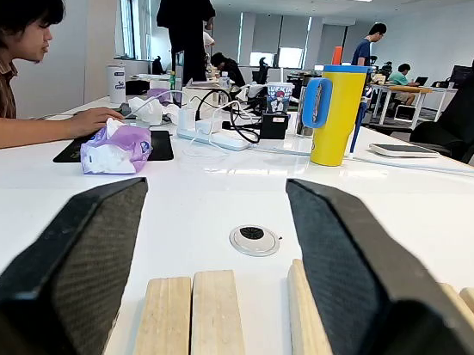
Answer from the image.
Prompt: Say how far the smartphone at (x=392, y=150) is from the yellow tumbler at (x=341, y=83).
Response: ~26.8 cm.

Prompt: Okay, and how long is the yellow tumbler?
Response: ~20.6 cm.

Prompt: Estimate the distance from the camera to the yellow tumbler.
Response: ~51.9 cm.

